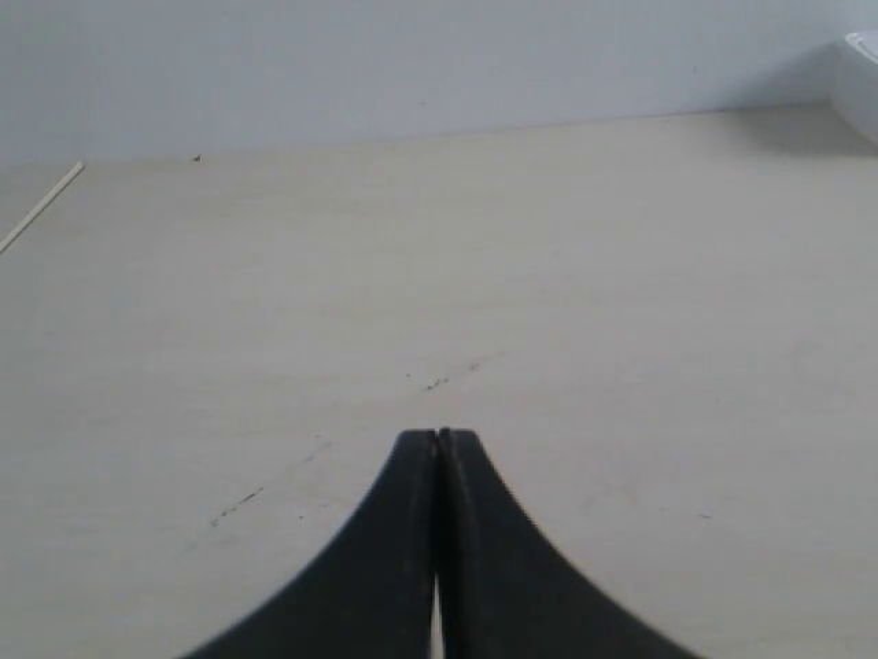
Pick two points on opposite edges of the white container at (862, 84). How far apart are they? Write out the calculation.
True size ≈ 8.4 cm
Opposite edges: (853, 33), (853, 128)
Apparent size = 128 - 33 = 95 px
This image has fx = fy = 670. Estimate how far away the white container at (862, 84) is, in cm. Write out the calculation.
Distance = focal length * true size / apparent size = 670 * 8.4 / 95 = 59.2 cm
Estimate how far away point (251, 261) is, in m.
0.52
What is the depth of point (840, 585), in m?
0.27
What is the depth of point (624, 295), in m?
0.43
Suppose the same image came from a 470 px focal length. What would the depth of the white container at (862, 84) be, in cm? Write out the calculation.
Distance = focal length * true size / apparent size = 470 * 8.4 / 95 = 41.6 cm
